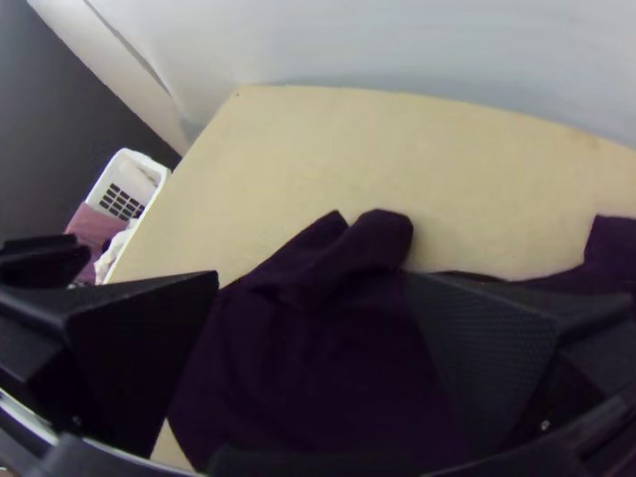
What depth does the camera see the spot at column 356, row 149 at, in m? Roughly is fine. The spot at column 356, row 149 sits about 0.35 m away.
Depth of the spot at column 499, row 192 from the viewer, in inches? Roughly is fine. Roughly 10 in.
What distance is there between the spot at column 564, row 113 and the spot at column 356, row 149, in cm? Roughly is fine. It comes to 27 cm.
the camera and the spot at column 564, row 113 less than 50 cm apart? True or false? True.
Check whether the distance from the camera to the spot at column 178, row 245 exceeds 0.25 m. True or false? True.
